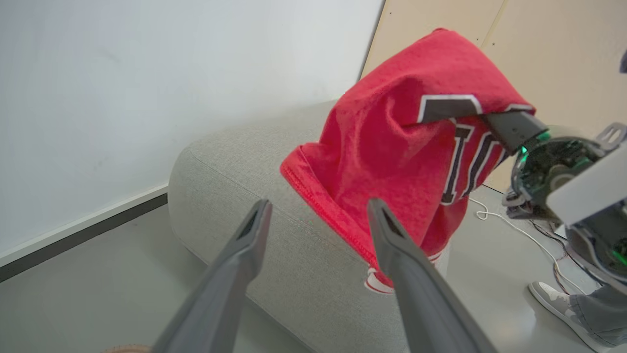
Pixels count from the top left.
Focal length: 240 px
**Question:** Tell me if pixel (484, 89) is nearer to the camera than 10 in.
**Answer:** Yes

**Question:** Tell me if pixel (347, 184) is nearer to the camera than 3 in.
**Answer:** No

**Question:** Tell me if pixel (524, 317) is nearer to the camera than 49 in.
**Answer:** Yes

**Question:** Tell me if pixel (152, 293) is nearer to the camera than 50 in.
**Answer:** Yes

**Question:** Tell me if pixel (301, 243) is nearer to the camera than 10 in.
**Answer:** No

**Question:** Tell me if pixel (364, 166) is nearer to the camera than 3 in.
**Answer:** No

